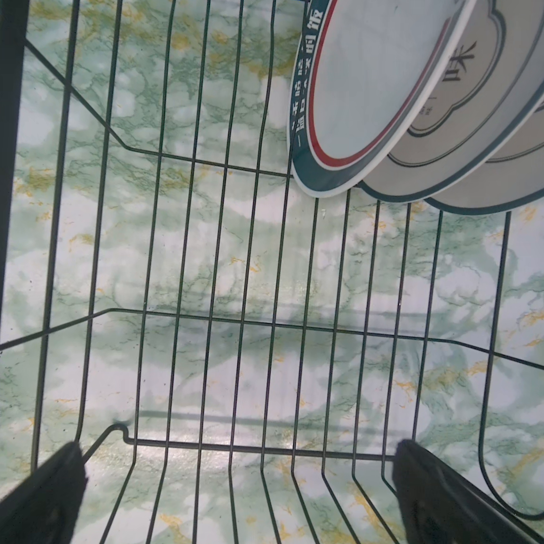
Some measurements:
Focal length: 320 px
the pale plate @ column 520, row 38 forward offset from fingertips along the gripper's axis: 13 cm
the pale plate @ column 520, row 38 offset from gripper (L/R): right 14 cm
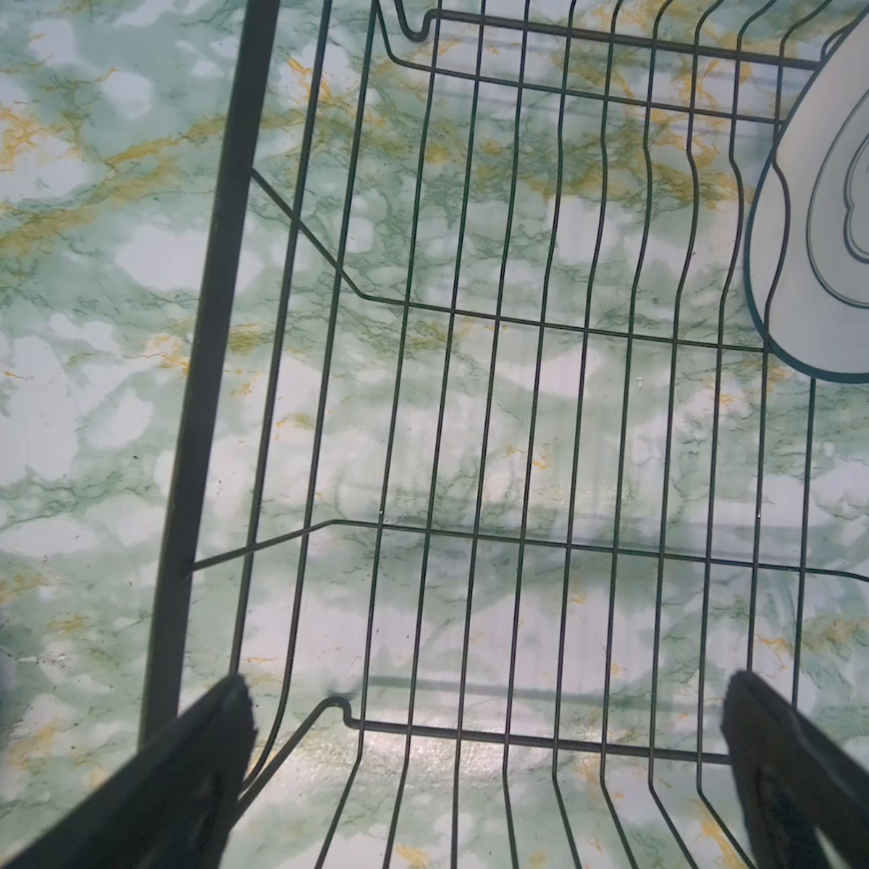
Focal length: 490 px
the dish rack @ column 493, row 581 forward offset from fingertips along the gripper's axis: 15 cm
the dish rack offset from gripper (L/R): right 1 cm
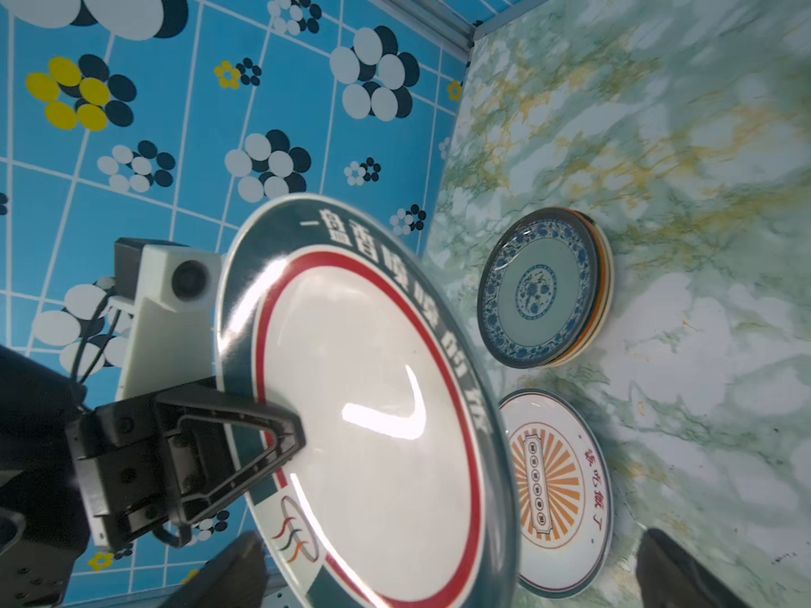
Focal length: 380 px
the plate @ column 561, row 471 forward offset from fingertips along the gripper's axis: 20 cm
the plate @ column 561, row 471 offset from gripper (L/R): right 11 cm
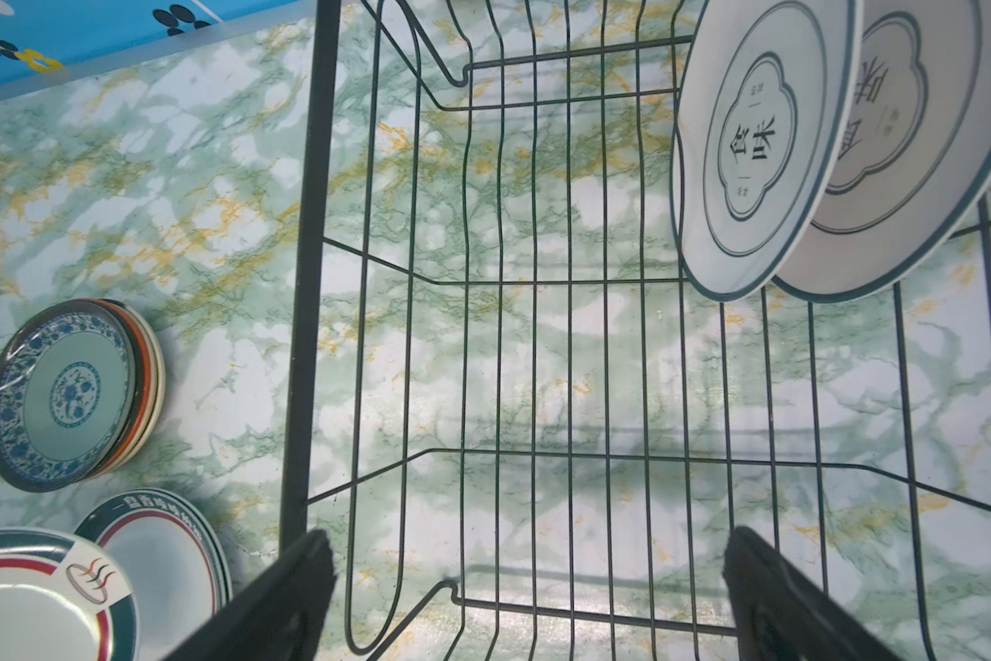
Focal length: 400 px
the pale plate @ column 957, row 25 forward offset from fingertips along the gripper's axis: 13 cm
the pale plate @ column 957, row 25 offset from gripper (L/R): right 17 cm
